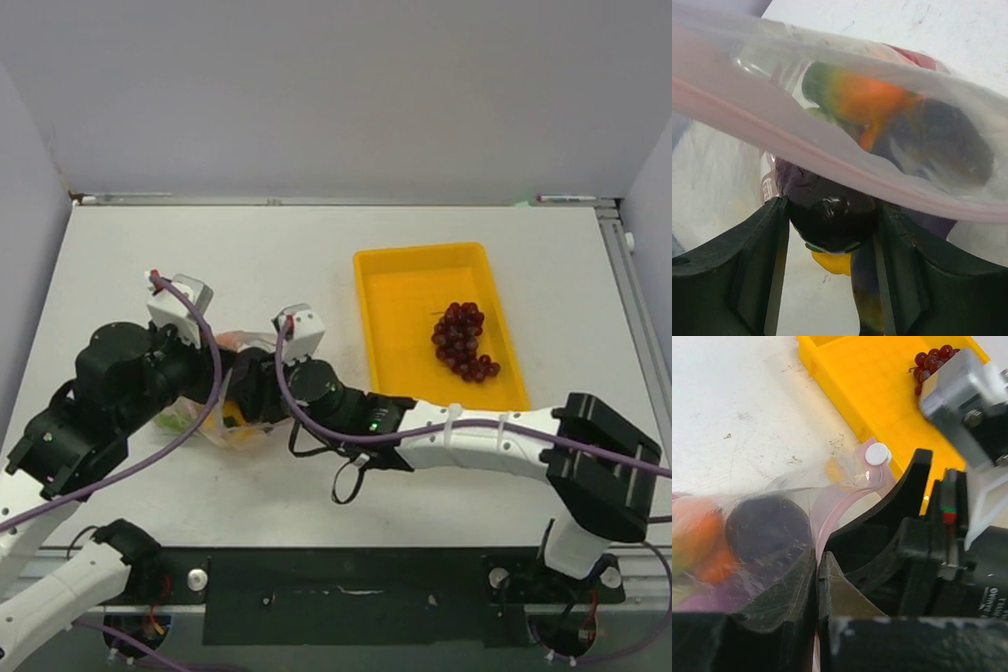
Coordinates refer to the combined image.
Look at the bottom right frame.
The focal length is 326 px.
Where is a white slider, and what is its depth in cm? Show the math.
Position in the image: (878, 454)
Edge pixels: (865, 454), (890, 454)
Size in the image = 890 - 865 = 25 px
Physical size: about 1.6 cm
Depth = focal length * physical size / size in the image = 326 * 1.6 / 25 = 20.9 cm
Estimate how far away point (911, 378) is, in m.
0.527
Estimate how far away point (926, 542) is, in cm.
13.3
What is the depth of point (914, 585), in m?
0.137
